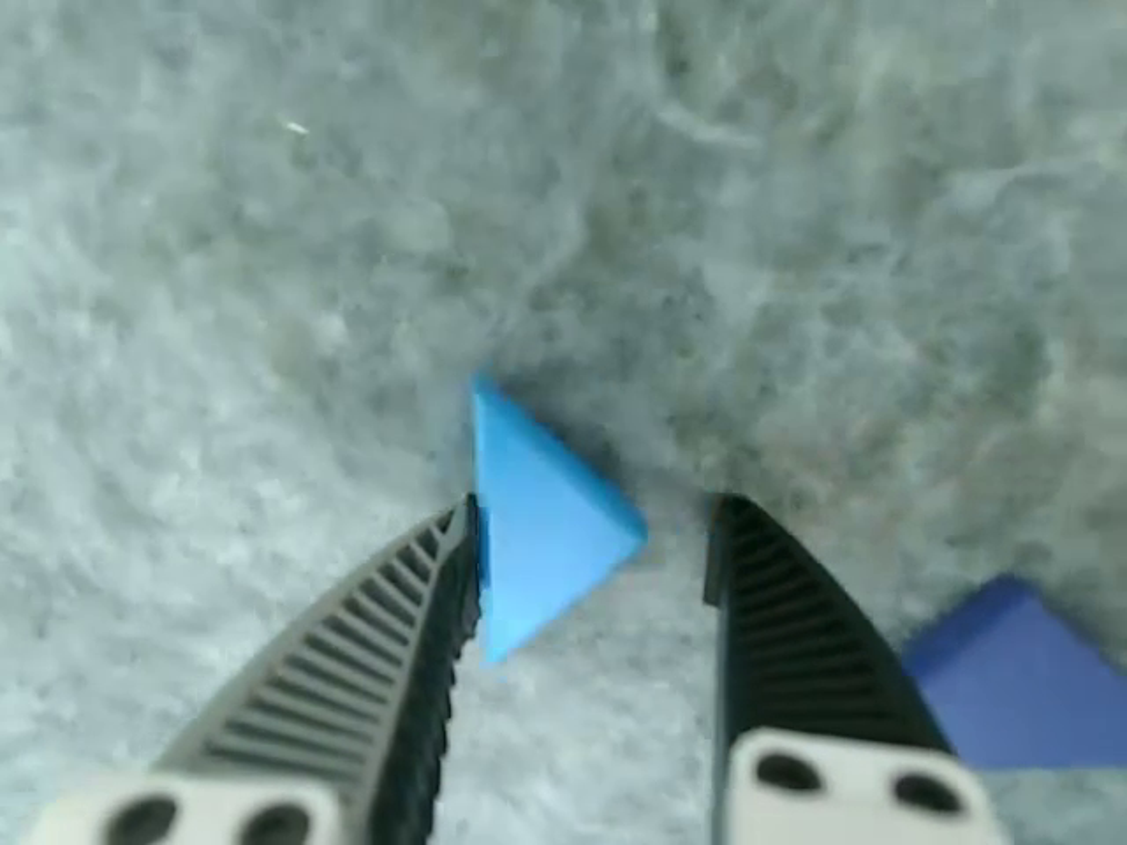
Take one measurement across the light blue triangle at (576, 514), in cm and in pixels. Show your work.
True span ≈ 2.4 cm
Endpoints: (481, 519), (641, 512)
Apparent span = √((641 - 481)² + (519 - 512)²) = 160 px
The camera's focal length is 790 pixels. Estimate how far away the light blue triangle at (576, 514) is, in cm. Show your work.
Distance from the camera = focal length · true span / apparent span = 790 · 2.4 / 160 = 11.8 cm
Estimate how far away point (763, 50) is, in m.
0.096
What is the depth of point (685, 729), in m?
0.138
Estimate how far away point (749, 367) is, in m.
0.112
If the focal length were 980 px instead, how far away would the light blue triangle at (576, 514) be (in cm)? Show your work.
Distance from the camera = focal length · true span / apparent span = 980 · 2.4 / 160 = 14.7 cm
